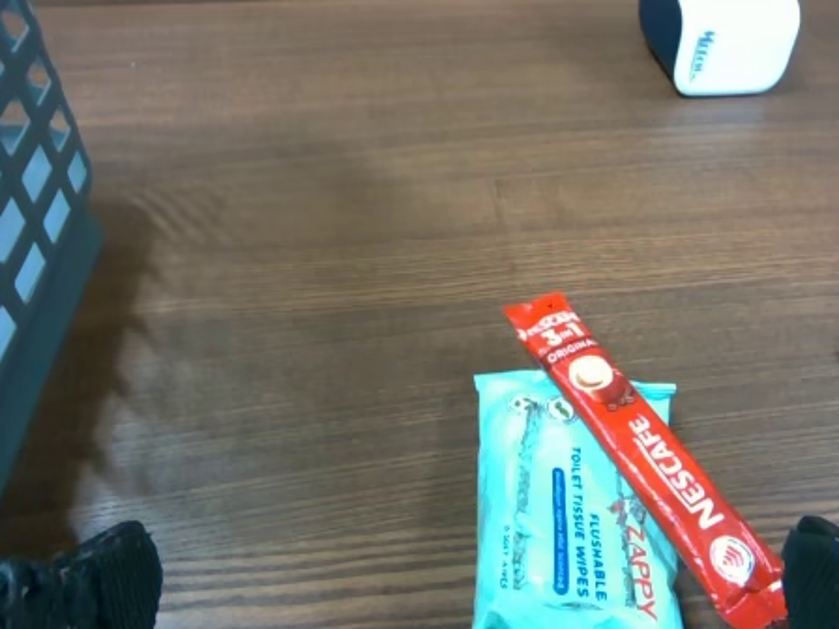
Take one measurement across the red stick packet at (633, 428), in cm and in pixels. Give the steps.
Actual span ≈ 15.2 cm
Opposite edges: (538, 298), (775, 621)
Span in the image = √((775 − 538)² + (621 − 298)²) = 401 px
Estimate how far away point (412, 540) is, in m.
0.236
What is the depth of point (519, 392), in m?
0.250
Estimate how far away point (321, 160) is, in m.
0.388
